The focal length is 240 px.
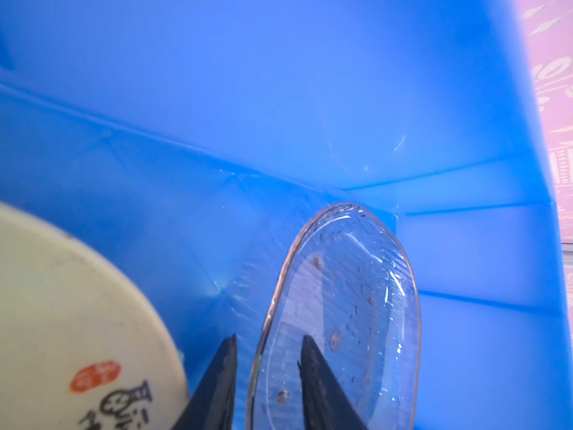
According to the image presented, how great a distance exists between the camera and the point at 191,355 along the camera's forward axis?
91 mm

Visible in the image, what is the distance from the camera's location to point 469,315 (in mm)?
191

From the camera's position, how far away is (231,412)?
0.09m

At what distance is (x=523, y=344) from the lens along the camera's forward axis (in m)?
0.17

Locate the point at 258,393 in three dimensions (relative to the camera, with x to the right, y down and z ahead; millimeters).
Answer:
(-12, 71, 102)

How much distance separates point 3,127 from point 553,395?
0.28 m

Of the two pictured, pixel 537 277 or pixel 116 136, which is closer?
pixel 116 136

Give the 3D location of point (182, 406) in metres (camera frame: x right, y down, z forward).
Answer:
(-0.032, 0.054, 0.071)

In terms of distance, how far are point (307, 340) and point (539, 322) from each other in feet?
0.57

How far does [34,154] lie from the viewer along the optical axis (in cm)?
6.1

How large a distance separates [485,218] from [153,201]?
8.14 inches

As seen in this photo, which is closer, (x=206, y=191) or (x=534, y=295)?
(x=206, y=191)

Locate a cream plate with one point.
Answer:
(20, 298)

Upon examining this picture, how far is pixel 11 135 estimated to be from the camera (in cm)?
5.8

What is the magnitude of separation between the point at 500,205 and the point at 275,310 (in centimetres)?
16.9

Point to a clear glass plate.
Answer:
[345, 298]

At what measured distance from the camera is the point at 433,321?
0.20 metres

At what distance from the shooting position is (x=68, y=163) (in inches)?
2.61

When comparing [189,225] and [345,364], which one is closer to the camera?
[189,225]
